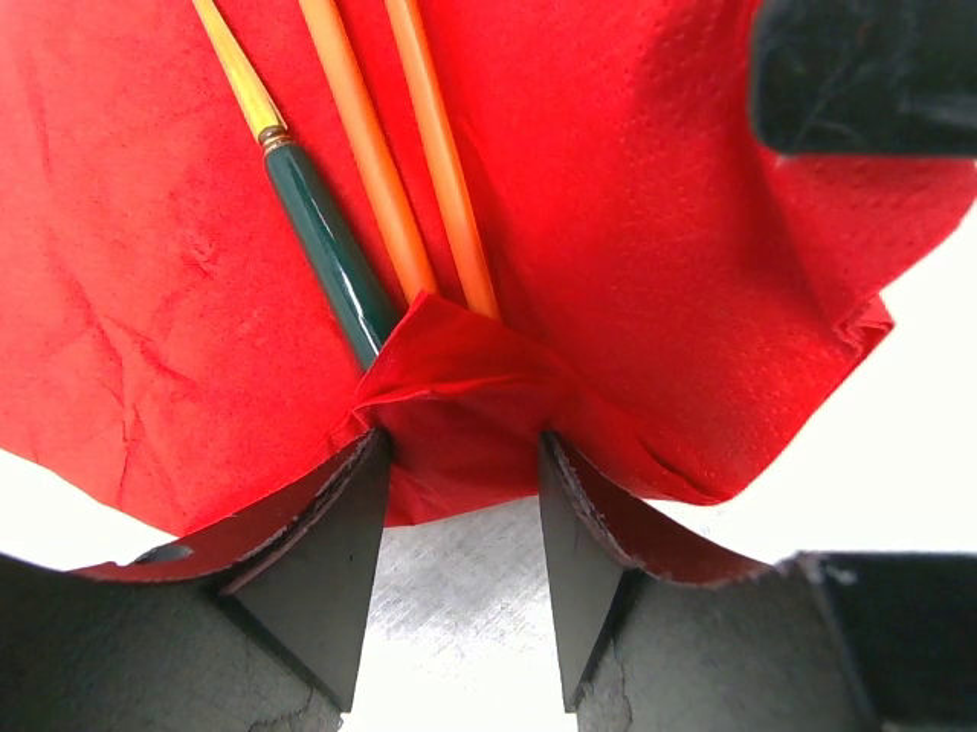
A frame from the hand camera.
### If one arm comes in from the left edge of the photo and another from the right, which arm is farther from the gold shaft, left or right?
right

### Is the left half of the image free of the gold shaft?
no

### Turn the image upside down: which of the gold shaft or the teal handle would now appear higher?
the teal handle

